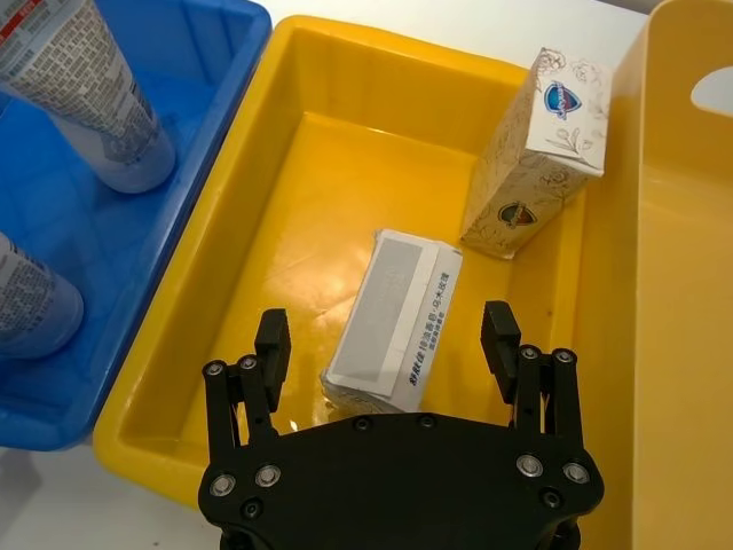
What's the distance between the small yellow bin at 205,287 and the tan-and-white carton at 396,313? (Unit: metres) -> About 0.106 metres, straight-line.
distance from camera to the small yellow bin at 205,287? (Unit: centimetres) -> Roughly 21.0 centimetres from the viewpoint.
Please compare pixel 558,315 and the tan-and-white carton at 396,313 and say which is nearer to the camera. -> I'd say the tan-and-white carton at 396,313.
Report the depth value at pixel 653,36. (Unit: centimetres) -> Close to 21.8 centimetres.
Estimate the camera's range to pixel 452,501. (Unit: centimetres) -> Roughly 10.2 centimetres from the viewpoint.
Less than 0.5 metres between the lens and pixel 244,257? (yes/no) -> Yes.
